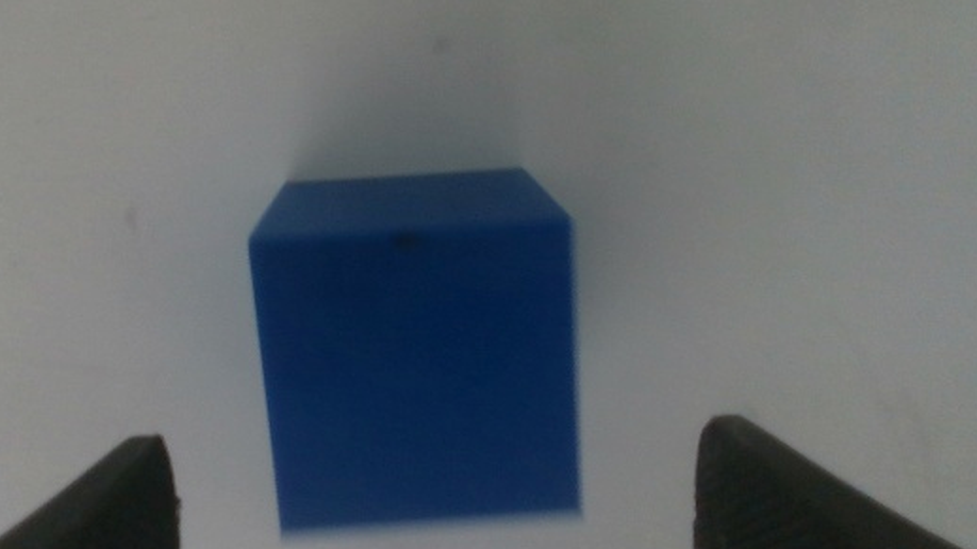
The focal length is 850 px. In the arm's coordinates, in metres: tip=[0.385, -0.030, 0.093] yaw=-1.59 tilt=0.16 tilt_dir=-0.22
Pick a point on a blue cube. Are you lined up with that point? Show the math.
Blue cube: at (419, 346)
Going straight down, the gripper lands at: (442, 431)
Error right in the picture ≈ -0.002 m
Error up in the picture ≈ 0.015 m
Picture right, in the arm's axes = (cos(yaw), sin(yaw)) = (cos(-1.59), sin(-1.59)) = (-0.019, -1.000)
Picture up, in the arm's axes = (-sin(yaw), cos(yaw)) = (1.000, -0.019)
Move = error right × picture right + error up × picture up = -0.002 × (-0.019, -1.000) + 0.015 × (1.000, -0.019) = (0.015, 0.002) m
New position = tip + move = (0.385, -0.030) + (0.015, 0.002) = (0.400, -0.028) m
Length of the move = √(0.015² + 0.002²) = 0.015 m
Lined up (within 0.02 m)? 0.015 < 0.02, so yes
